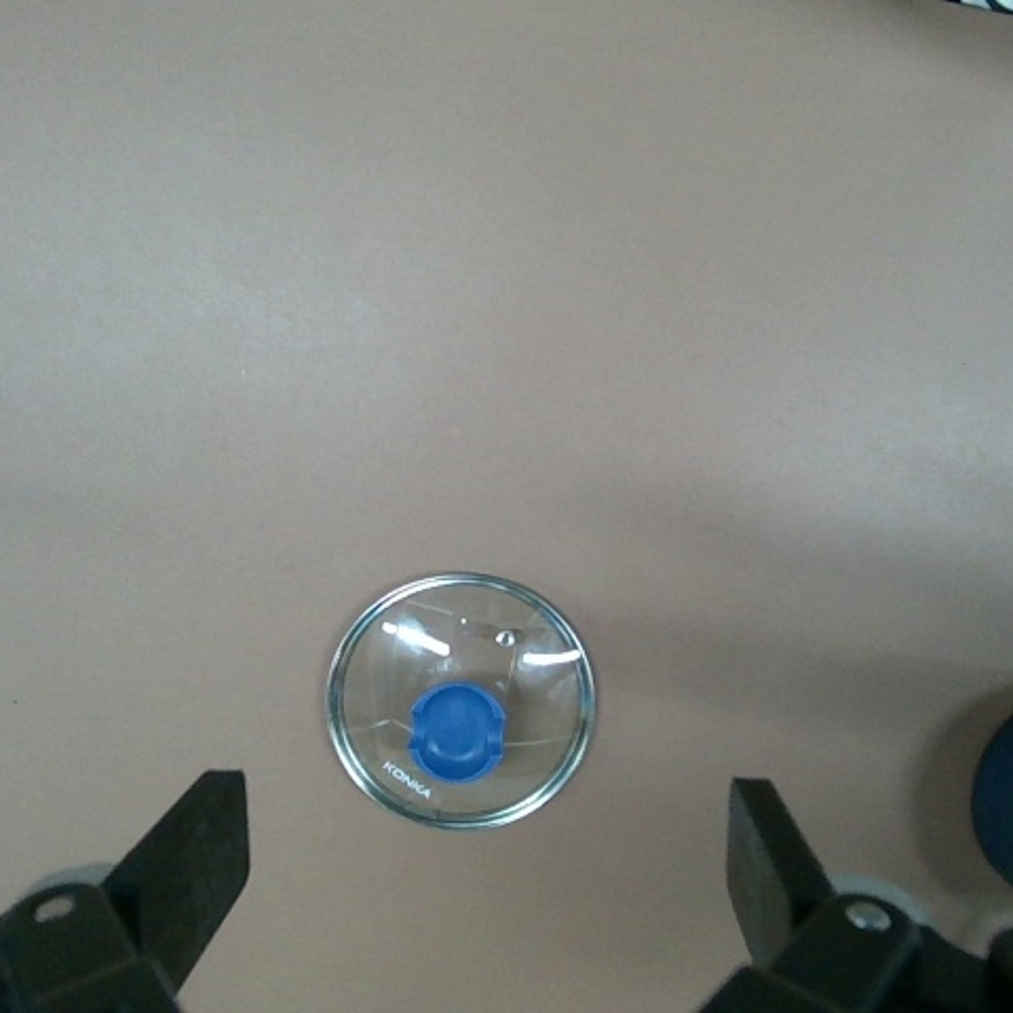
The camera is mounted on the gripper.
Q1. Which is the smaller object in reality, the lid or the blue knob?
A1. the blue knob

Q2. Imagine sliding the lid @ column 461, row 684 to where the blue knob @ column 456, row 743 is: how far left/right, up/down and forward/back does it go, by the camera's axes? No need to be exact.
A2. 0 cm left, 4 cm down and 0 cm back

